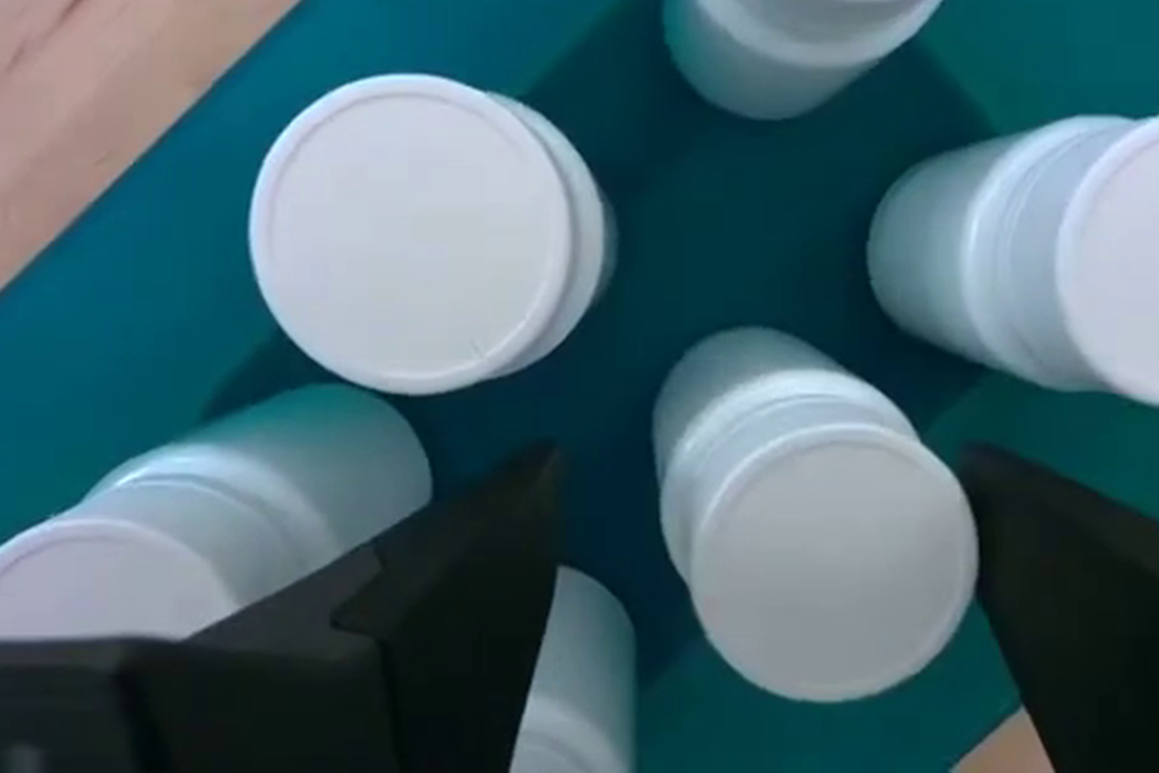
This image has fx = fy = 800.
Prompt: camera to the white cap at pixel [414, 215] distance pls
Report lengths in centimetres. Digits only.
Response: 8.6

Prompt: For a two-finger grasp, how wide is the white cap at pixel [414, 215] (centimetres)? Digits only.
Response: 3.4

